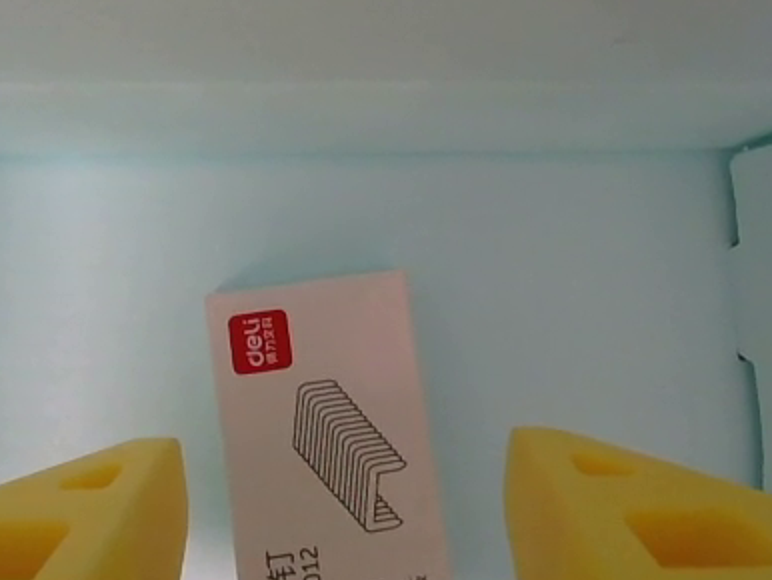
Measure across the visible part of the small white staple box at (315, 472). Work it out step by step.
Actual size ≈ 2.9 cm
Edge pixels: (231, 483), (432, 458)
Size in pixels = √((432 − 231)² + (483 − 458)²) = 203 px
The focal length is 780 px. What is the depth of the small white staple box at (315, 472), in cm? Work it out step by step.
Distance from the camera = focal length × actual size ÷ size in pixels = 780 × 2.9 ÷ 203 = 11.1 cm
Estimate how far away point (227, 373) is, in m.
0.112
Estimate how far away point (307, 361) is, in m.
0.113
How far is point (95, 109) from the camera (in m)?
0.109
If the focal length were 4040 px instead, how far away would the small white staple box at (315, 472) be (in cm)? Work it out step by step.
Distance from the camera = focal length × actual size ÷ size in pixels = 4040 × 2.9 ÷ 203 = 57.7 cm
